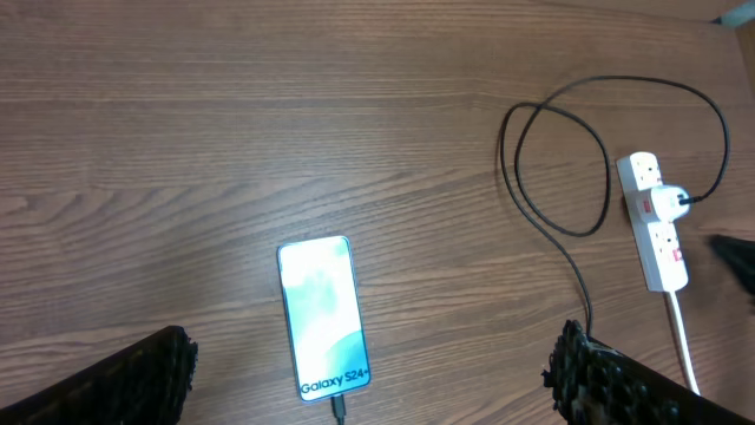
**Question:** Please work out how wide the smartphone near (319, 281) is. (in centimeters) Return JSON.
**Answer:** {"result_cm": 7.4}

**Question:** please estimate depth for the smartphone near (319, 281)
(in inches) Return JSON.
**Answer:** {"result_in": 15.9}

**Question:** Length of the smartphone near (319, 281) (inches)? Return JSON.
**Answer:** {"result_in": 6.3}

